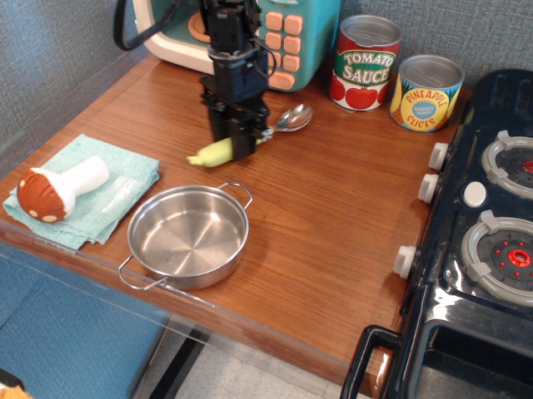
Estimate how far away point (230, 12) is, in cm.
42.7
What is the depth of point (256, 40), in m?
0.471
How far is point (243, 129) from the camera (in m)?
0.478
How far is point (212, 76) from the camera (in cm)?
51.0
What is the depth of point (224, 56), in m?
0.441
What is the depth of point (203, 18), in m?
0.439
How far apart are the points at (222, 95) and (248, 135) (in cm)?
4.5
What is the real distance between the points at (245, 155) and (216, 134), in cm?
3.8
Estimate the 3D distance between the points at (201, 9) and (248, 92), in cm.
8.7
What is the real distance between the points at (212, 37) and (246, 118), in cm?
7.8
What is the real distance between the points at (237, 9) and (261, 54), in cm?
5.0
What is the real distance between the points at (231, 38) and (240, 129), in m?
0.083
